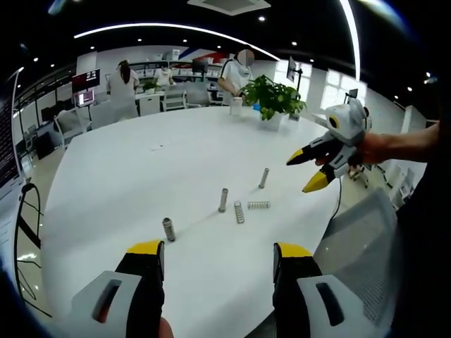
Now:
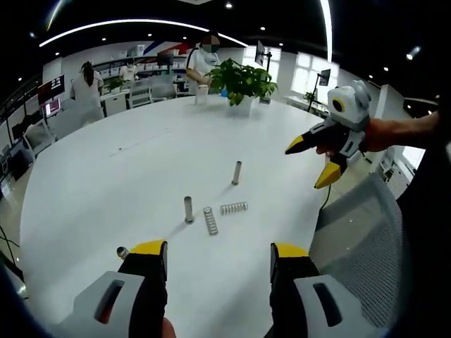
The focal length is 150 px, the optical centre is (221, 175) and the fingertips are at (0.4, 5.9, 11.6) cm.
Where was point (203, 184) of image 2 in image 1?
[234, 183]
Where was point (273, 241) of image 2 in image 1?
[279, 240]
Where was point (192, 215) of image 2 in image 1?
[225, 205]
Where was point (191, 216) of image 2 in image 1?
[224, 206]
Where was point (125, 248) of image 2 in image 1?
[170, 220]
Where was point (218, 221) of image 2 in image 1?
[245, 214]
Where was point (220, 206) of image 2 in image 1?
[248, 202]
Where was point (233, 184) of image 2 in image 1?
[260, 187]
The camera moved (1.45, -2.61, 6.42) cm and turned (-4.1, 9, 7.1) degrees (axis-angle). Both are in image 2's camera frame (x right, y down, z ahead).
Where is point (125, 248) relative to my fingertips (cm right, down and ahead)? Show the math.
In image 1: (170, 220)
Lens distortion: too large to triangulate
Depth by eye ≈ 14.3 cm
Right of the camera ≈ -12.1 cm
Down from the camera ≈ 9.3 cm
From the fingertips = (right, down, depth) − fingertips = (-12.1, 9.3, 14.3) − (0.4, 5.9, 11.6) = (-12.5, 3.4, 2.7) cm
If I closed now, would that point be between the fingertips? no
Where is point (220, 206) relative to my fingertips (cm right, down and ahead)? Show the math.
In image 1: (248, 202)
Lens distortion: small
With the camera's turn undone = (248, 202) rotated by (4.1, -9, -7.1) degrees = (226, 189)
Disparity in y = 189 − 206 = -17 px
Pixels from centre = 189 − 175 = 14 px
Depth = (focal length × move down − pixels from centre × move ahead) / disparity = (150 × (-2.61) − 14 × 6.42) / (-17) = (-391.5 − 89.88) / (-17) = -481.38 / (-17) = 28.3 cm
Right of the camera = (x − centre x) × depth / focal length = (220 − 221) × 28.3 / 150 = -0.2 cm
Down from the camera = (y − centre y) × depth / focal length = (206 − 175) × 28.3 / 150 = 5.8 cm
From the fingertips = (right, down, depth) − fingertips = (-0.2, 5.8, 28.3) − (0.4, 5.9, 11.6) = (-0.6, -0.1, 16.7) cm
If I closed now, would that point be between the fingertips? no
